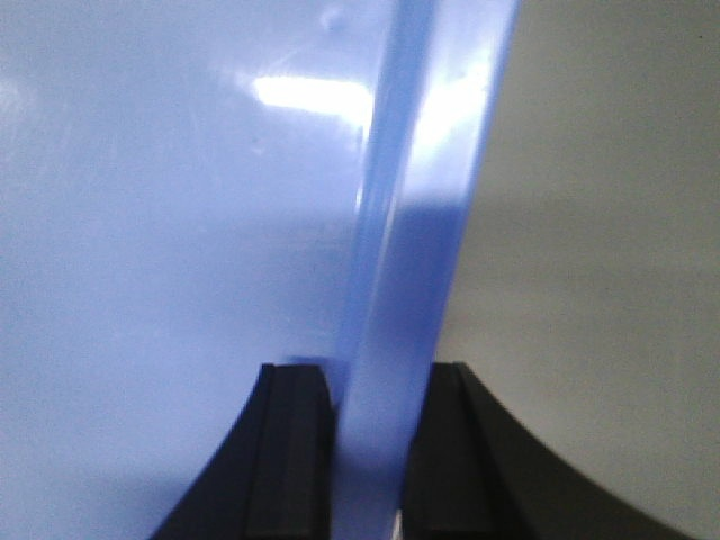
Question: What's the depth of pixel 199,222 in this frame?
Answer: Measured from the camera, pixel 199,222 is 15.2 centimetres away.

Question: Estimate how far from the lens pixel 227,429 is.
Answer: Pixel 227,429 lies at roughly 16.0 centimetres from the camera.

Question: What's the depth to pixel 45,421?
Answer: The camera depth at pixel 45,421 is 15.9 centimetres.

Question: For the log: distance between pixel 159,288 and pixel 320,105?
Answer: The direct distance between pixel 159,288 and pixel 320,105 works out to 6.6 centimetres.

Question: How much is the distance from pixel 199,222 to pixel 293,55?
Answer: The segment joining pixel 199,222 and pixel 293,55 has a length of 5.1 centimetres.

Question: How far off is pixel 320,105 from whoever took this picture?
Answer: Pixel 320,105 has a depth from the camera of 14.6 centimetres.

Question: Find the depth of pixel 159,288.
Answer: The distance from the camera to pixel 159,288 is 15.3 centimetres.

